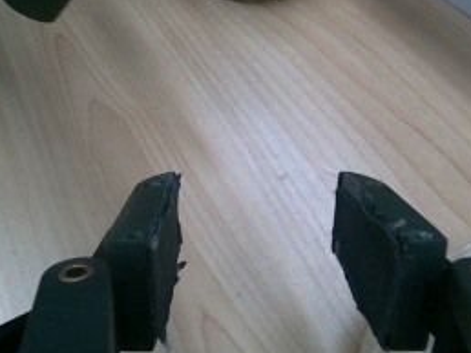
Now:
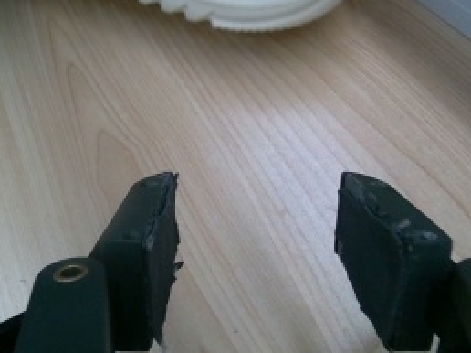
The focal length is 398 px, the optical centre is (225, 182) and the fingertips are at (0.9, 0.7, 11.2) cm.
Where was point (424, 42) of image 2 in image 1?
[415, 12]
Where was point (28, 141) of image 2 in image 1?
[15, 112]
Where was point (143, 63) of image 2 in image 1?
[134, 33]
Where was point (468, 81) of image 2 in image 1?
[459, 49]
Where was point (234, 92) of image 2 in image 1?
[230, 61]
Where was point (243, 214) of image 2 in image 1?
[242, 180]
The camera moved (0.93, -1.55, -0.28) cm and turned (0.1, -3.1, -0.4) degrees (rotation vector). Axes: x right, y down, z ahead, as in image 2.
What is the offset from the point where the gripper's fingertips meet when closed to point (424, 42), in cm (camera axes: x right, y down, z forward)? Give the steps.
Match in image 1: (415, 12)
Lens distortion: small
Without the rotation = (415, 12) rotated by (-0.1, 3.1, 0.4) degrees = (443, 9)
Parallax in y = 9 − 42 = -33 px
Pixels from centre = 9 − 182 = -173 px
Depth = (focal length × move down − pixels from centre × move ahead) ÷ parallax = (398 × (-1.55) − (-173) × (-0.28)) ÷ (-33) = (-616.9 − 48.44) ÷ (-33) = -665.34 ÷ (-33) = 20.2 cm
Right of the camera = (x − centre x) × depth ÷ focal length = (424 − 225) × 20.2 ÷ 398 = 10.1 cm
Down from the camera = (y − centre y) × depth ÷ focal length = (42 − 182) × 20.2 ÷ 398 = -7.1 cm
Offset = (right, down, depth) − fingertips = (10.1, -7.1, 20.2) − (0.9, 0.7, 11.2) = (9.2, -7.8, 9.0) cm
Between the fingers? no
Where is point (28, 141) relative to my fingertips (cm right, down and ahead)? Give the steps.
Match in image 1: (15, 112)
Lens distortion: small
Without the rotation = (15, 112) rotated by (-0.1, 3.1, 0.4) degrees = (42, 113)
Parallax in y = 113 − 141 = -28 px
Pixels from centre = 113 − 182 = -69 px
Depth = (focal length × move down − pixels from centre × move ahead) ÷ parallax = (398 × (-1.55) − (-69) × (-0.28)) ÷ (-28) = (-616.9 − 19.32) ÷ (-28) = -636.22 ÷ (-28) = 22.7 cm
Right of the camera = (x − centre x) × depth ÷ focal length = (28 − 225) × 22.7 ÷ 398 = -11.2 cm
Down from the camera = (y − centre y) × depth ÷ focal length = (141 − 182) × 22.7 ÷ 398 = -2.3 cm
Offset = (right, down, depth) − fingertips = (-11.2, -2.3, 22.7) − (0.9, 0.7, 11.2) = (-12.1, -3.0, 11.5) cm
Between the fingers? no
